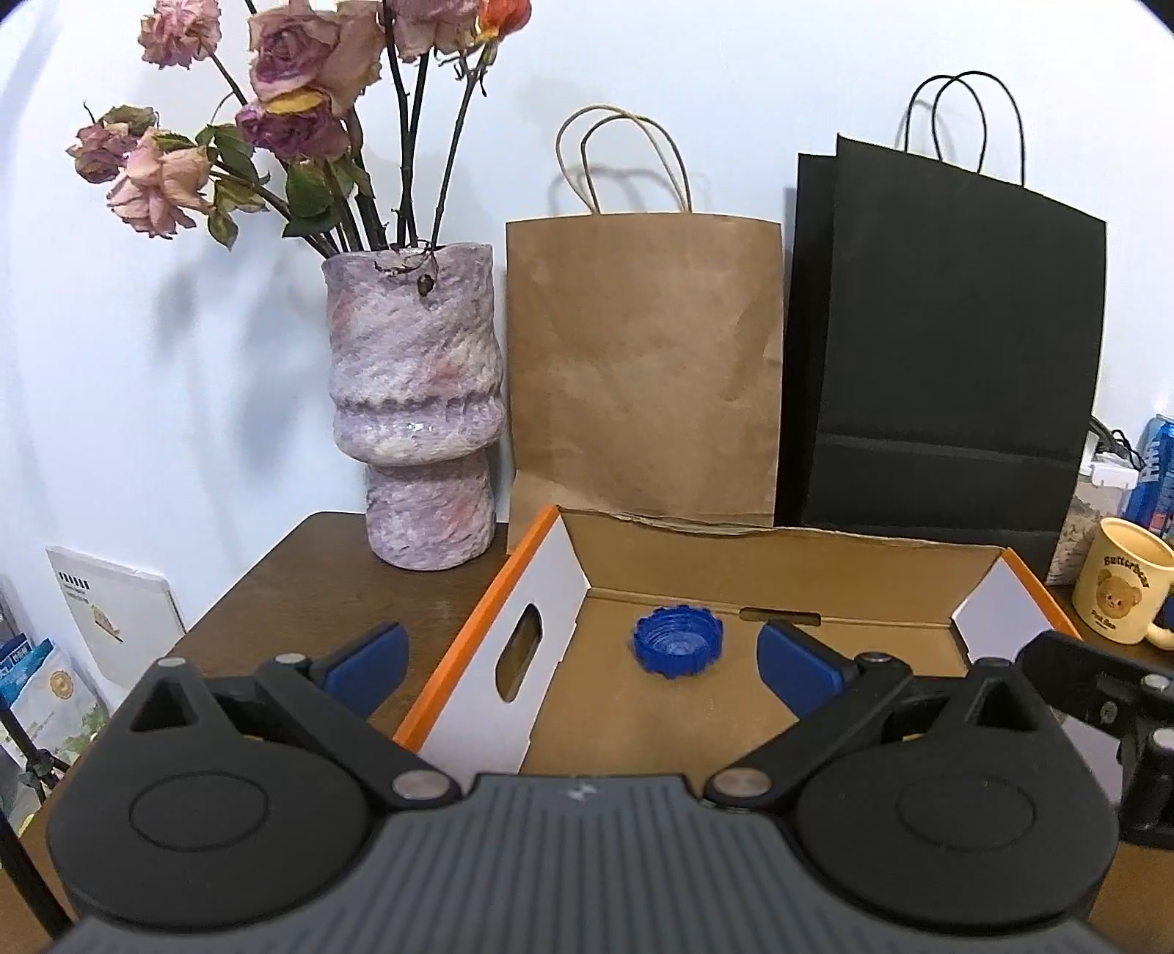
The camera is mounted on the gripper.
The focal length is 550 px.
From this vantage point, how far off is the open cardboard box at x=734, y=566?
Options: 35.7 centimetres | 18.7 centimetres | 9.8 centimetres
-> 35.7 centimetres
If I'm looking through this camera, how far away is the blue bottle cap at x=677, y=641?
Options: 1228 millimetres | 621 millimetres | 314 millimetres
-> 314 millimetres
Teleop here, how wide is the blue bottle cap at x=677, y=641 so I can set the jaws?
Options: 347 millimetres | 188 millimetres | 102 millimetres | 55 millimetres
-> 55 millimetres
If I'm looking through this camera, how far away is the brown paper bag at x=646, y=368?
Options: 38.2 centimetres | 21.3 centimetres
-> 38.2 centimetres
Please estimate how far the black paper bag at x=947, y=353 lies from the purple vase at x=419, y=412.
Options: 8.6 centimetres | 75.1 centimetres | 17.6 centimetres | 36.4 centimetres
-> 36.4 centimetres
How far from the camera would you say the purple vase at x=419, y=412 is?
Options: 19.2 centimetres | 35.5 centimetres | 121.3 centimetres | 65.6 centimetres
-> 35.5 centimetres
